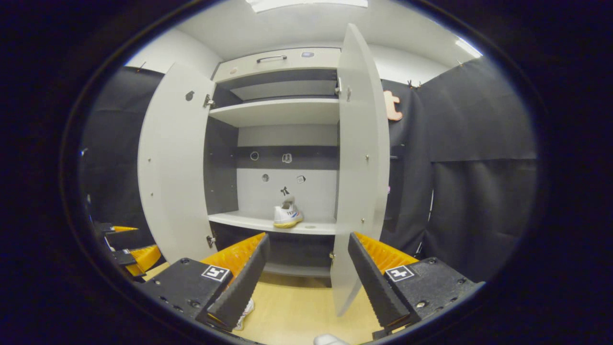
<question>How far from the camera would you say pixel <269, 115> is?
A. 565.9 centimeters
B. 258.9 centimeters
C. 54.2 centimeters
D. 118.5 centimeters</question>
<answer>C</answer>
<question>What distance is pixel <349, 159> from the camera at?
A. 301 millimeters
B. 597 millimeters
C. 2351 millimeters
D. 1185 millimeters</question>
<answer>A</answer>
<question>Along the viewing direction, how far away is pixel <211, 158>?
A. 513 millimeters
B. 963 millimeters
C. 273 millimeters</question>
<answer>A</answer>
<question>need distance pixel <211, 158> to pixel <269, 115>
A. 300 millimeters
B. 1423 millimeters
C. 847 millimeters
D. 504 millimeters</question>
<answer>A</answer>
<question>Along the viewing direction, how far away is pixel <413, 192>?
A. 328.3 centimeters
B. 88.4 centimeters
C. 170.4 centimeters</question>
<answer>B</answer>
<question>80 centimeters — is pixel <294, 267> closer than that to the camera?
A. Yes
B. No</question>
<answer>A</answer>
